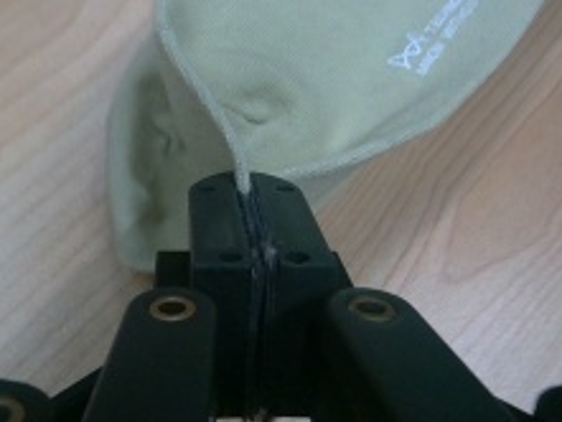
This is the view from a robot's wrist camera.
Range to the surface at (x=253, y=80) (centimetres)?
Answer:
It's about 13.8 cm away.
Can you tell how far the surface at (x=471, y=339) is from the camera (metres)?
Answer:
It's roughly 0.146 m from the lens.
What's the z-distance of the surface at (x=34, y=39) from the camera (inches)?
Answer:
It's 6.0 in away.
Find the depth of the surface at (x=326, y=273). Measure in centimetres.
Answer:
Around 8.2 cm.
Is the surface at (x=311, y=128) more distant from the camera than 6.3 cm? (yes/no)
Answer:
yes
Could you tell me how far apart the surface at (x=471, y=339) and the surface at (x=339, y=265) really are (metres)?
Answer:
0.074 m
